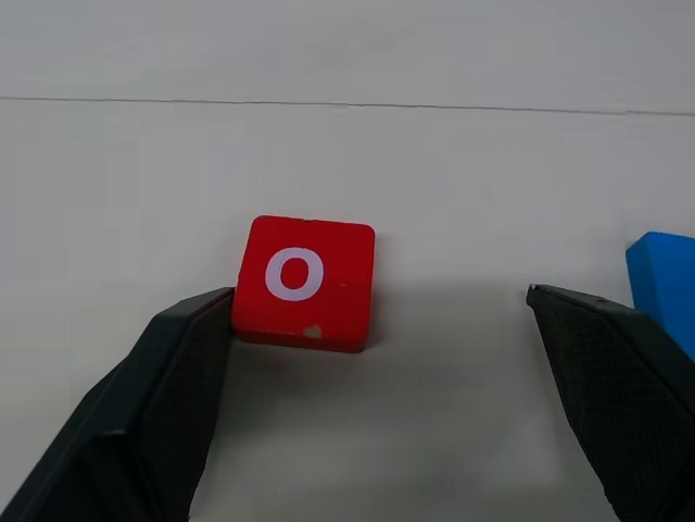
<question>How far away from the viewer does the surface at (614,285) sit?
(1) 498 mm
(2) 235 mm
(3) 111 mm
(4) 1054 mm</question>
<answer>(3)</answer>
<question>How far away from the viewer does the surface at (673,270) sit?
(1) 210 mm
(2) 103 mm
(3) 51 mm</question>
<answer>(2)</answer>
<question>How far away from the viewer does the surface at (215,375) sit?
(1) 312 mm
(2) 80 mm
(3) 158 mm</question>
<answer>(2)</answer>
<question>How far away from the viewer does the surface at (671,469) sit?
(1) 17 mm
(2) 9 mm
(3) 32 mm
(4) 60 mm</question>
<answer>(4)</answer>
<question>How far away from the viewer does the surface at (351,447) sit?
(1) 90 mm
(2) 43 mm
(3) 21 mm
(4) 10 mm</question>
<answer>(1)</answer>
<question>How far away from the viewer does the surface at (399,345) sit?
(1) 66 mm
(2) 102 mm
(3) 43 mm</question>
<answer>(2)</answer>
